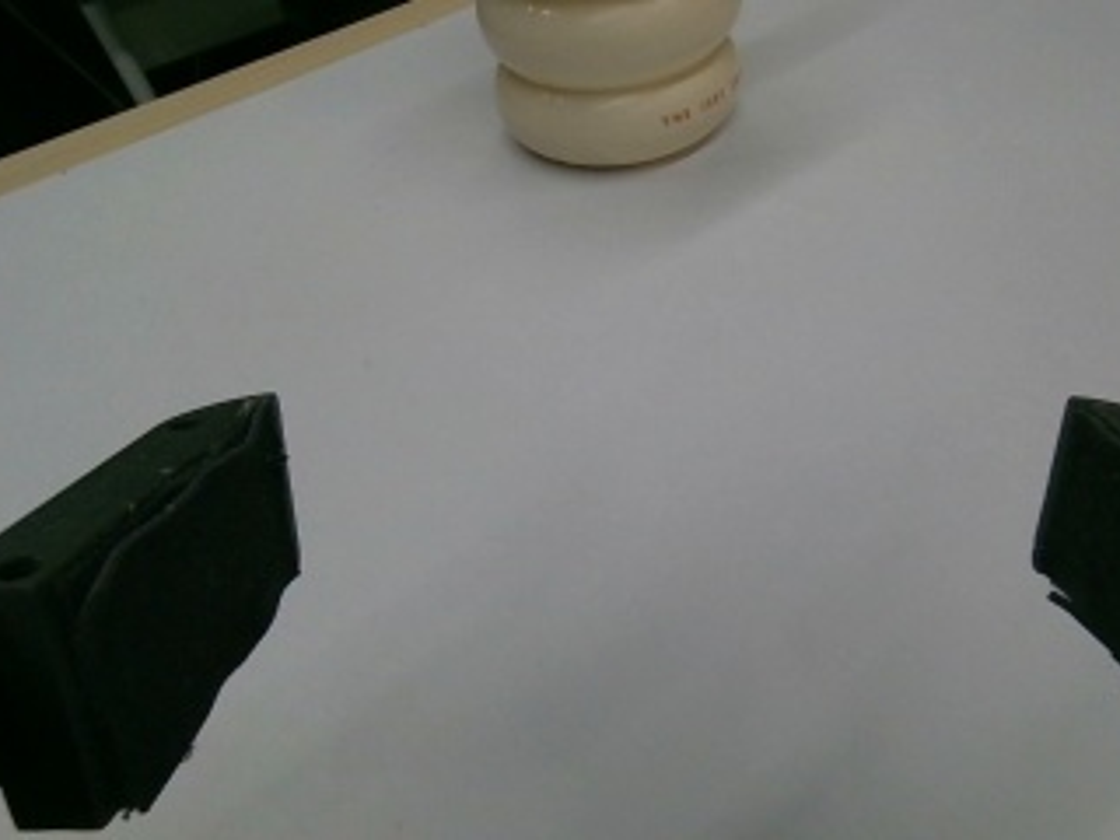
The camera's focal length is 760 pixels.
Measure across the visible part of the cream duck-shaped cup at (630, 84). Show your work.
Real size: about 9.4 cm
Edge pixels: (498, 84), (736, 84)
Apparent size = 736 - 498 = 238 px
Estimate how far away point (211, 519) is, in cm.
7.6
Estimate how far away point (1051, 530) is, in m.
0.09
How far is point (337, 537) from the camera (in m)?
0.20
